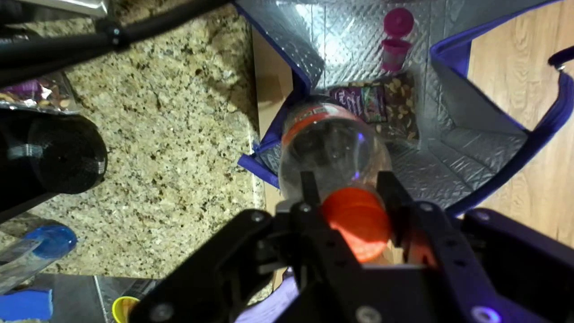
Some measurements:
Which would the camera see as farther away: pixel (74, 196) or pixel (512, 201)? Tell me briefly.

The farther one is pixel (512, 201).

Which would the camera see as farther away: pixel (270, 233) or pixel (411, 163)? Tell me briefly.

The farther one is pixel (411, 163).

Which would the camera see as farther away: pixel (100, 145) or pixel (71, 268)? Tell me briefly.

The farther one is pixel (71, 268).

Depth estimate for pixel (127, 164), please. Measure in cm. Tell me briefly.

Maybe 53.0 cm.

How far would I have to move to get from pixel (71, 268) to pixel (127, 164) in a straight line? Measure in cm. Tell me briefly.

They're about 25.3 cm apart.

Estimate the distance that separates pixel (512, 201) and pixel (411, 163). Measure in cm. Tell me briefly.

roughly 103.0 cm

